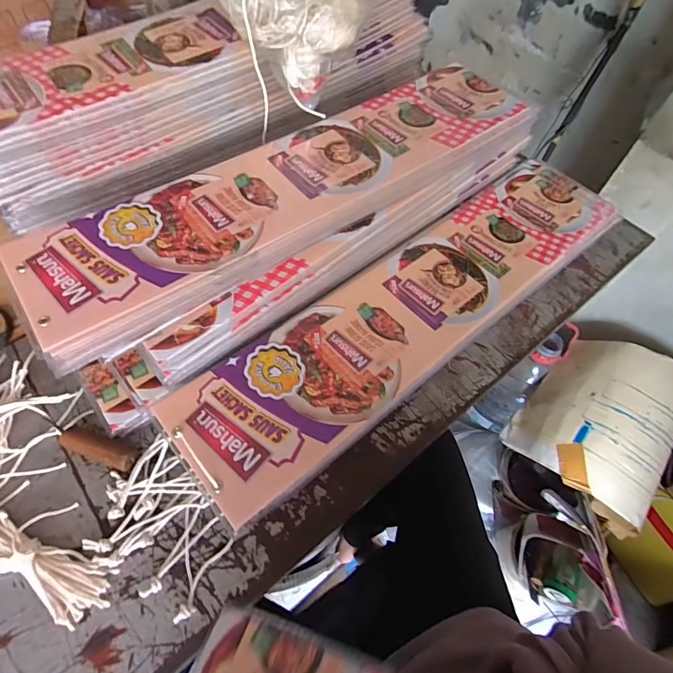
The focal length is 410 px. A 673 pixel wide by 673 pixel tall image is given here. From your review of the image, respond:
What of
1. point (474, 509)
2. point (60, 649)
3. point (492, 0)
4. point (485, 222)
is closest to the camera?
point (60, 649)

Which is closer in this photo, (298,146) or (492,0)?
(298,146)

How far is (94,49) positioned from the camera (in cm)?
42.4

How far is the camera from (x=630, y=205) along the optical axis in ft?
2.576

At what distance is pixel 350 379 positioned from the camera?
37.5cm

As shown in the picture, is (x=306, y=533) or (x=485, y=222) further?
(x=485, y=222)

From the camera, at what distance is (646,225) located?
0.757 metres

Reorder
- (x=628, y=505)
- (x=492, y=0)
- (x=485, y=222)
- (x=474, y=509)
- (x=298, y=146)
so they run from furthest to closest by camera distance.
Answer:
(x=492, y=0) → (x=628, y=505) → (x=474, y=509) → (x=485, y=222) → (x=298, y=146)

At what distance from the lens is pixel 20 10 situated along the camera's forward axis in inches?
25.79

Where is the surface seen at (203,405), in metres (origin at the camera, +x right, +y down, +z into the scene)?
(-0.113, 0.058, 0.346)

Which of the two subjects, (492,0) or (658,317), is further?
(492,0)

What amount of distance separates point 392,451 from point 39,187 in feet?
1.407

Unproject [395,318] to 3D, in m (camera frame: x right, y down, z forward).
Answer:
(0.060, -0.018, 0.418)

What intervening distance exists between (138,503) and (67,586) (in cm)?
7.0

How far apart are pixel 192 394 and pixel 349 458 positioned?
0.150m

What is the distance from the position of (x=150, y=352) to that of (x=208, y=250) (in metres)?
0.100

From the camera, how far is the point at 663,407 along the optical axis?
76.8 centimetres

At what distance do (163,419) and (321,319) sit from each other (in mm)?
170

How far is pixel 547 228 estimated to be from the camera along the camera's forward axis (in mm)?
503

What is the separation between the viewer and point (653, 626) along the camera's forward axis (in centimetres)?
94.9

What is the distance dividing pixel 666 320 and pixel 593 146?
1.294 feet

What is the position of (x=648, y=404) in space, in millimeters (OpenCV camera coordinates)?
(592, 129, 775)

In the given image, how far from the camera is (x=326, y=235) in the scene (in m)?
0.402
